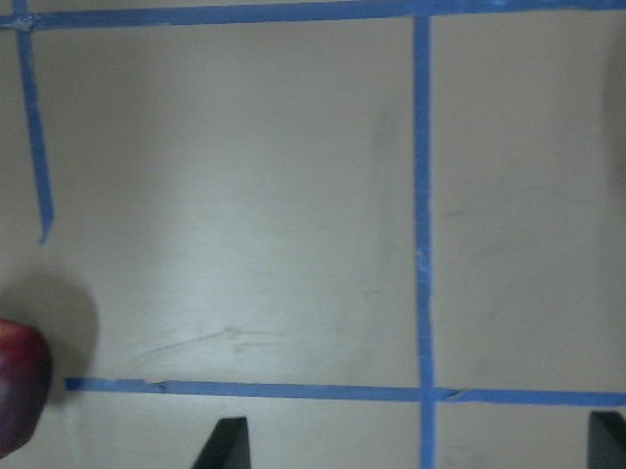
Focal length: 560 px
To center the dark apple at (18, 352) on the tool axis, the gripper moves 24.3 cm left and 4.6 cm down.
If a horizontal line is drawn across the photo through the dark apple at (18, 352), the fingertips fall below it.
